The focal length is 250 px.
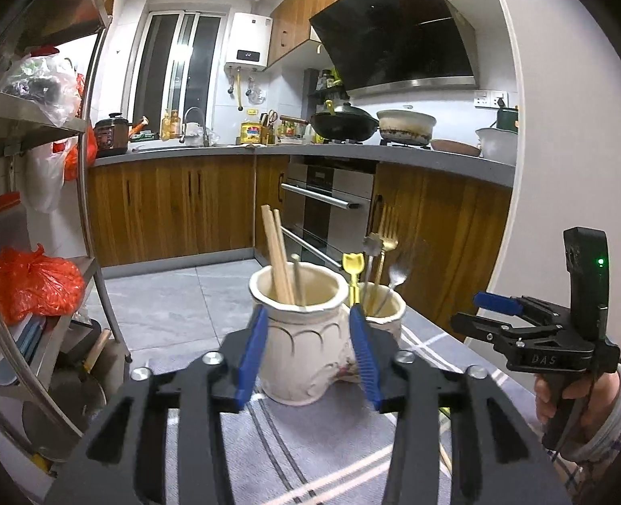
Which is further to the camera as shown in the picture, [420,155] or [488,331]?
[420,155]

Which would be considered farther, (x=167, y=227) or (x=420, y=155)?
(x=167, y=227)

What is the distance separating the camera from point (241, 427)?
0.19m

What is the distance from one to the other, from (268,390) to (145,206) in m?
1.44

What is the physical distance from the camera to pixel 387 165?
0.63 m

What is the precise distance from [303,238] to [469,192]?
2.495ft

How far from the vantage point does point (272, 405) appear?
222 mm

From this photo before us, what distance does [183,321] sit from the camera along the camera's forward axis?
1.03 metres

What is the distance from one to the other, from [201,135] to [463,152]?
1781mm

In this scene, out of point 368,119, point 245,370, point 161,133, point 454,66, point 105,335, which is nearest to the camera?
point 245,370

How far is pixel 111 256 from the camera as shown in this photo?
119.8cm

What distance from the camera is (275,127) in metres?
1.77

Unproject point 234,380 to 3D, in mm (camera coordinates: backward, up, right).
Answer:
(-69, -41, -24)

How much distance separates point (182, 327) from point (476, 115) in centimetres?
163.1

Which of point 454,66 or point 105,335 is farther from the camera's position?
point 454,66

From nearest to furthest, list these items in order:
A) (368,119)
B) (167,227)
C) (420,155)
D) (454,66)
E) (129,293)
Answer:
(420,155) < (454,66) < (368,119) < (129,293) < (167,227)

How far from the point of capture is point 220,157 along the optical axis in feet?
4.53

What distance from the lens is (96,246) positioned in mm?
1119

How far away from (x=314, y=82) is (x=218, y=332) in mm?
1861

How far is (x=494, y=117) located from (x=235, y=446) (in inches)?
48.59

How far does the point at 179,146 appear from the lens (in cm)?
152.2

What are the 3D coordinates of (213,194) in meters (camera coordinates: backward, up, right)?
(-1.446, 0.364, -0.611)

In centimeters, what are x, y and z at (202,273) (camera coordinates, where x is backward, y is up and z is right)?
(-148.4, -13.8, -69.8)
